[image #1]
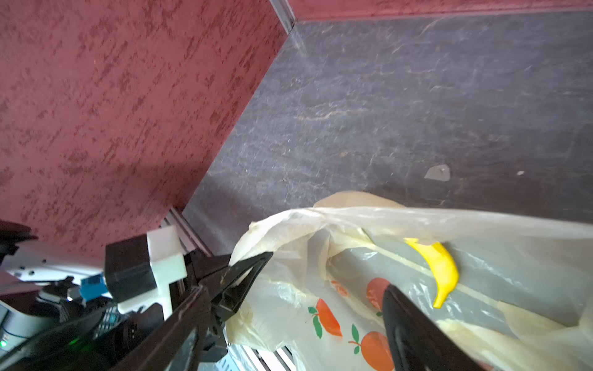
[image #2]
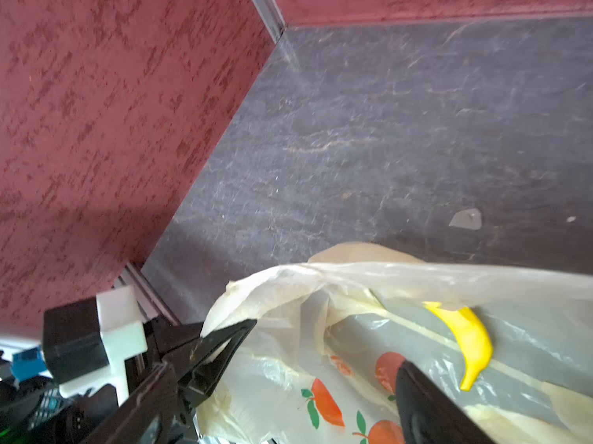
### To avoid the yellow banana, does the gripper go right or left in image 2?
Left

